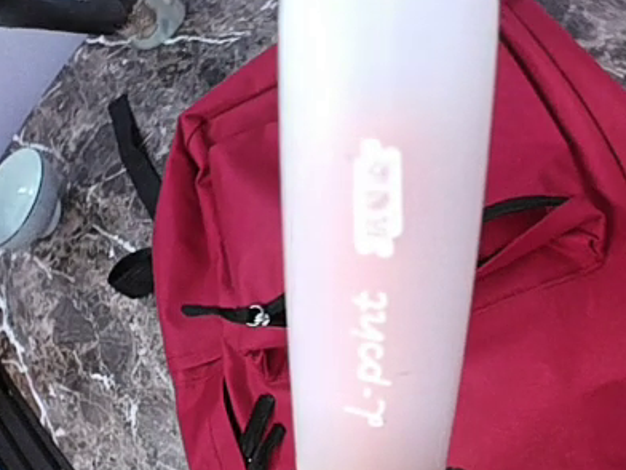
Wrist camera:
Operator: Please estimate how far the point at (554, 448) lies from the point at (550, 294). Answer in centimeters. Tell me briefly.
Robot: The point at (554, 448) and the point at (550, 294) are 9.3 centimeters apart.
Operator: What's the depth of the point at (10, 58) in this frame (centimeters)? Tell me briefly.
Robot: From where the picture was taken, the point at (10, 58) is about 64.6 centimeters away.
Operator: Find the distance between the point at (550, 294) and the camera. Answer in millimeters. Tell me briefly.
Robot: The camera is separated from the point at (550, 294) by 293 millimeters.
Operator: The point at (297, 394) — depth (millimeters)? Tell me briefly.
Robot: Looking through the camera, the point at (297, 394) is about 75 millimeters away.
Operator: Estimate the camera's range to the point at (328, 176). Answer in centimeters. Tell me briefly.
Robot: The distance between the lens and the point at (328, 176) is 6.0 centimeters.
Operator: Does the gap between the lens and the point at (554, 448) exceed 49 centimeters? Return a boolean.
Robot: False
